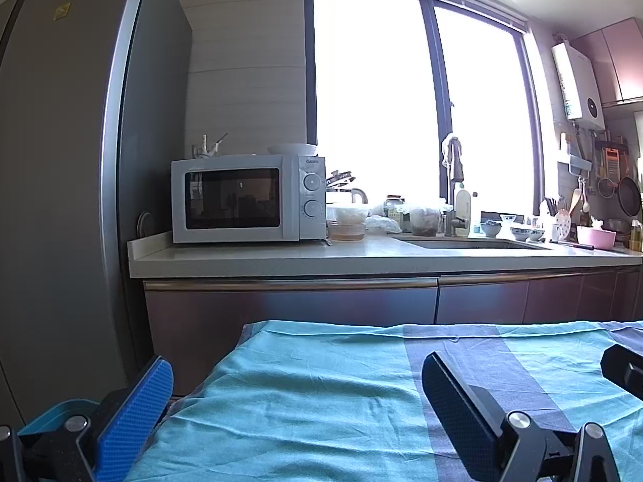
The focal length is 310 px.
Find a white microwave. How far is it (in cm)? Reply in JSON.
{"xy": [230, 196], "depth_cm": 84.9}
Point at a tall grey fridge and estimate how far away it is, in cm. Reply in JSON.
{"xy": [62, 126], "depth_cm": 49.6}
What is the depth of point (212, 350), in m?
0.709
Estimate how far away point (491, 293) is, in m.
0.733
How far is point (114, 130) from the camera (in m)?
0.561
